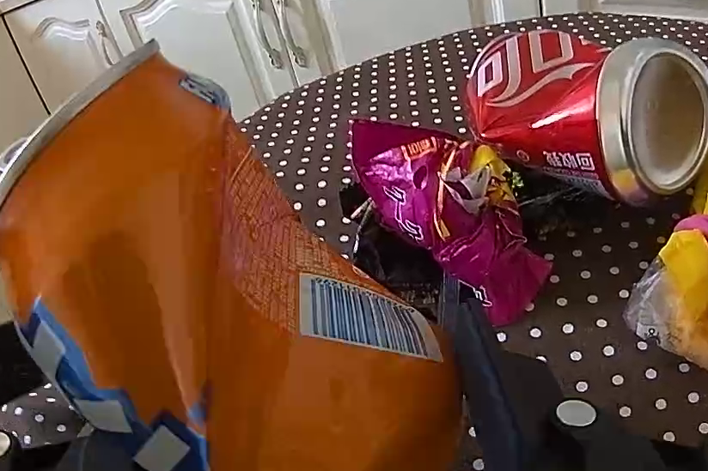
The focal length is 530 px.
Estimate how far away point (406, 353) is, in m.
0.10
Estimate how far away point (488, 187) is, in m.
0.18
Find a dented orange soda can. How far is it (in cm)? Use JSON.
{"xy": [221, 287], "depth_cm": 7.8}
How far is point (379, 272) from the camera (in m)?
0.20
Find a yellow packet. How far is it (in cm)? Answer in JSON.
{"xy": [702, 287], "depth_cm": 13.4}
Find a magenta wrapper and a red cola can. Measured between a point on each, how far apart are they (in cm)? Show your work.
Magenta wrapper: at (444, 202), depth: about 18.0 cm
Red cola can: at (582, 116), depth: about 16.2 cm
Difference across the image: about 5.2 cm
Depth difference = 18.0 - 16.2 = 1.8 cm
Distance = sqrt(difference across the image^2 + depth difference^2) = sqrt(5.2^2 + 1.8^2) = 5.5 cm
